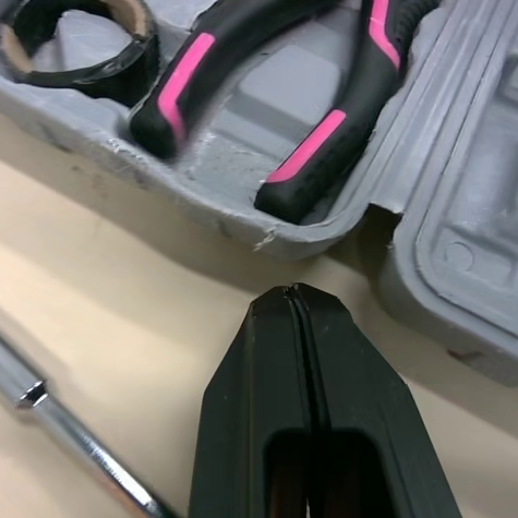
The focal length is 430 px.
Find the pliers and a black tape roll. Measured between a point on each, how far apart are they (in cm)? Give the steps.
Pliers: pixel (232, 27), depth ≈ 11.0 cm
Black tape roll: pixel (123, 79), depth ≈ 10.8 cm
Difference across the image ≈ 3.1 cm
Depth difference = 11.0 - 10.8 = 0.2 cm
Distance = sqrt(difference across the image^2 + depth difference^2) = sqrt(3.1^2 + 0.2^2) = 3.1 cm
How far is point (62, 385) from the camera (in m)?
0.097
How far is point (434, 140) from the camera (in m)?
0.100
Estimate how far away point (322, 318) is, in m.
0.074
